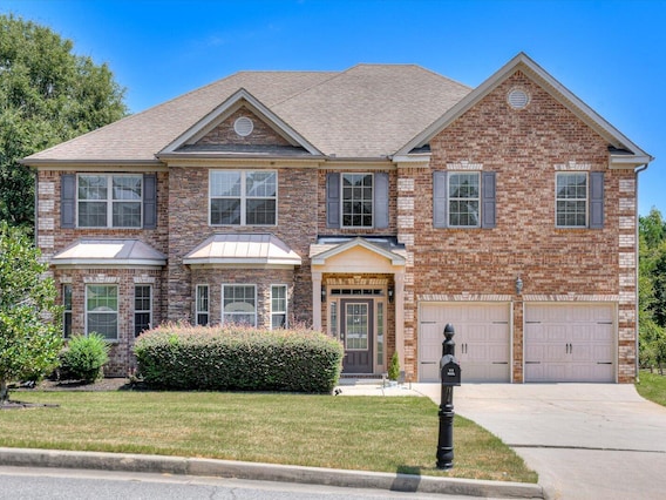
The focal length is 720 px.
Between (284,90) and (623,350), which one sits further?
(284,90)

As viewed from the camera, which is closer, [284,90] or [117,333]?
[117,333]

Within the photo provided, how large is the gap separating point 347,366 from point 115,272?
271 inches

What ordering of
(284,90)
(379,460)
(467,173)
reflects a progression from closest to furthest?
(379,460) < (467,173) < (284,90)

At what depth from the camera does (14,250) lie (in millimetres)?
13984

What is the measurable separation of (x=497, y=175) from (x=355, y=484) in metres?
13.1

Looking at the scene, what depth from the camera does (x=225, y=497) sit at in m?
7.71

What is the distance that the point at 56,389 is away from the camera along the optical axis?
17.3 meters

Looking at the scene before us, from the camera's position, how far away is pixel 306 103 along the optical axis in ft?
75.8

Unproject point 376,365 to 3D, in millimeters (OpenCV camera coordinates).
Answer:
(1230, 3227, 20166)

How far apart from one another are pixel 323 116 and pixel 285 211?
12.9 feet

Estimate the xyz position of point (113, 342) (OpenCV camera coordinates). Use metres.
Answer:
(-5.98, 2.50, 19.79)

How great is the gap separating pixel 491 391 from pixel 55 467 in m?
11.9

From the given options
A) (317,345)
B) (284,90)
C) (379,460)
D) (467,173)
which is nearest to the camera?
(379,460)

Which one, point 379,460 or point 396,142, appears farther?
point 396,142

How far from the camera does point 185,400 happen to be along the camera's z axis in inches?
572

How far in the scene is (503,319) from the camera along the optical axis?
65.1 ft

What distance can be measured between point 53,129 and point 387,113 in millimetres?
17120

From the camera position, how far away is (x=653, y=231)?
60.2 m

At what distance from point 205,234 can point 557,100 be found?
1035 cm

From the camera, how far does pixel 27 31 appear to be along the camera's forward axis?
35920 millimetres

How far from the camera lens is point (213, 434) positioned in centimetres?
1025

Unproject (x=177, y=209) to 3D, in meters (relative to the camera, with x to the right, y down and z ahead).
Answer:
(-4.28, -1.11, 20.00)
